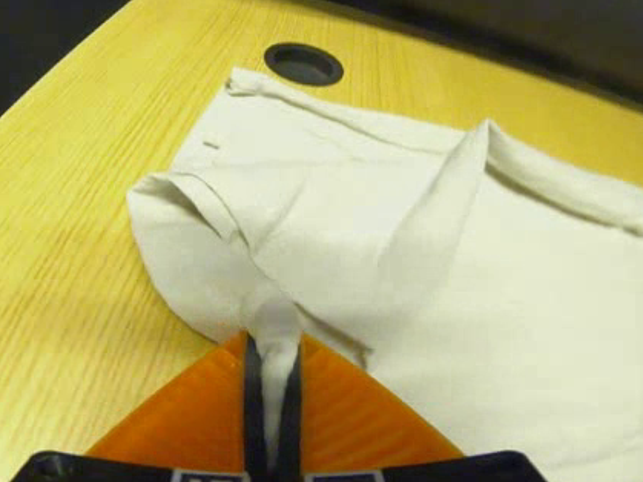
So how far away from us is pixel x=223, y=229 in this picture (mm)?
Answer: 186 mm
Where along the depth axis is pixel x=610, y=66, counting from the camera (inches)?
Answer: 15.7 in
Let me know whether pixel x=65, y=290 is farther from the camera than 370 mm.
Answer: No
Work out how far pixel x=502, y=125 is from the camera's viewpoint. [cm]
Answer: 33.3 cm
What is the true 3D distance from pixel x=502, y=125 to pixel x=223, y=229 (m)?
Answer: 0.242 m
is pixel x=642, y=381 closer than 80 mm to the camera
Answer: No
